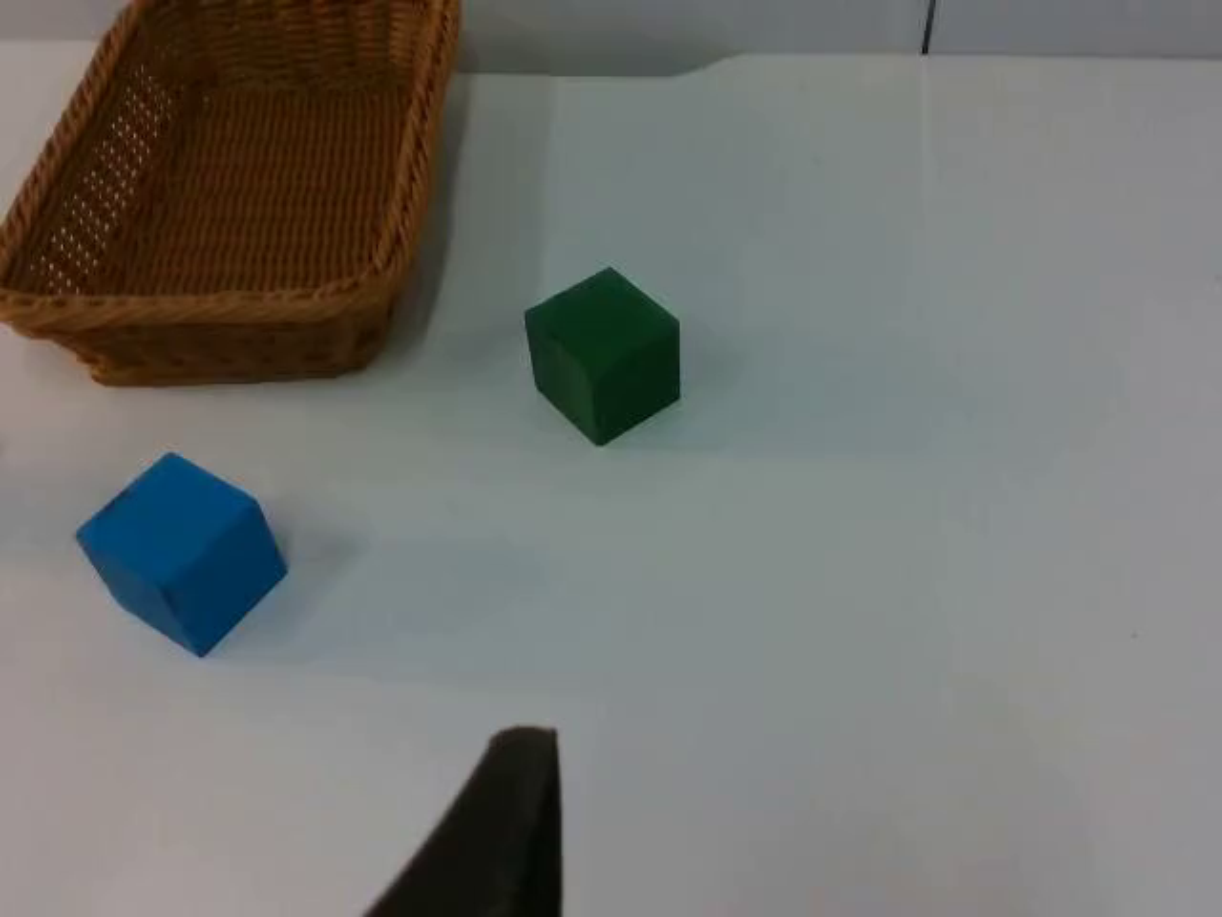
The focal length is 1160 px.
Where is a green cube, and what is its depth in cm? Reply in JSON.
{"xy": [604, 342], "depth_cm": 49.5}
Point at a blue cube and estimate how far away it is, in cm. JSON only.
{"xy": [180, 545], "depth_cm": 43.7}
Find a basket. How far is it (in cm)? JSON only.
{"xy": [218, 211], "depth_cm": 62.9}
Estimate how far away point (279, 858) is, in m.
0.407
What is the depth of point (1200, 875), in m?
0.386
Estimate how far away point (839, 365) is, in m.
0.547
